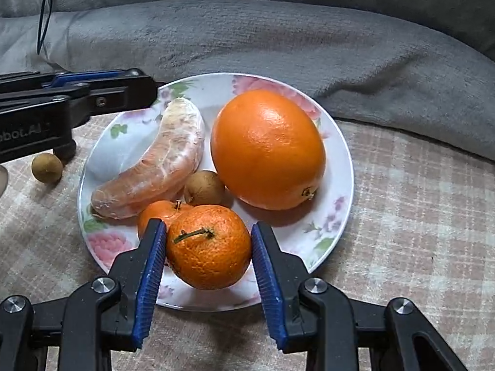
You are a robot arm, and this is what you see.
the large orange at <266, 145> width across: 6.2 centimetres
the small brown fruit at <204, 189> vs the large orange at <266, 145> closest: The large orange
